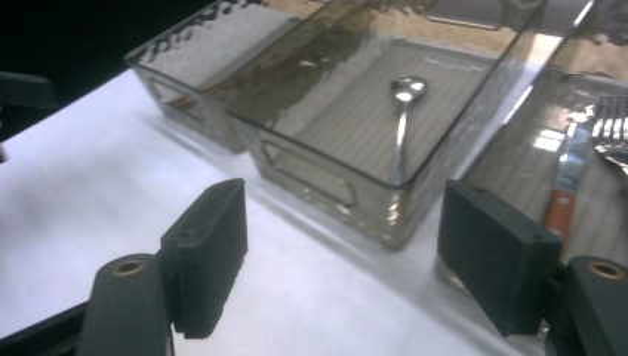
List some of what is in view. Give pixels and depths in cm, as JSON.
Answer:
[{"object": "metal spoon", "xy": [403, 117], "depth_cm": 31.3}, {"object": "wooden-handled utensil", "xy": [563, 193], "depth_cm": 23.0}, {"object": "fork", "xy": [610, 123], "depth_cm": 26.5}]

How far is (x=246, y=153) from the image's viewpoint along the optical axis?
0.32 metres

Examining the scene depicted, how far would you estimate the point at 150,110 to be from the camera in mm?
408

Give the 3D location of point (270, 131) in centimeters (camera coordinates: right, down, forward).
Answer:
(-2.9, -3.2, 22.0)

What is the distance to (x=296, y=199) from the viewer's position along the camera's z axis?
27.5 cm

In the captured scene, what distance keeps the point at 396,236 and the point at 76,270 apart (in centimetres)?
26.7

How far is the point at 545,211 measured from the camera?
0.748 ft

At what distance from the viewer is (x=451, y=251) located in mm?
89

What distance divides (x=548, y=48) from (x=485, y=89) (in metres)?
0.18

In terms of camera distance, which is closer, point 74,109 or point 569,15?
point 569,15

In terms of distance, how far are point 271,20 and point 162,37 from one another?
0.568 feet

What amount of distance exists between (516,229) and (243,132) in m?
0.21

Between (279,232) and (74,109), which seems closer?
(279,232)

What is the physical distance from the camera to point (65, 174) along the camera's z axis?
358mm

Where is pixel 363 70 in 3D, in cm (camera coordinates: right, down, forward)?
(5.8, -12.5, 37.4)

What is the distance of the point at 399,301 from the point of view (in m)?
0.21

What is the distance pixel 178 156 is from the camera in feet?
1.12

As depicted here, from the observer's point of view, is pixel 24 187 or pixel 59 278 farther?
pixel 24 187
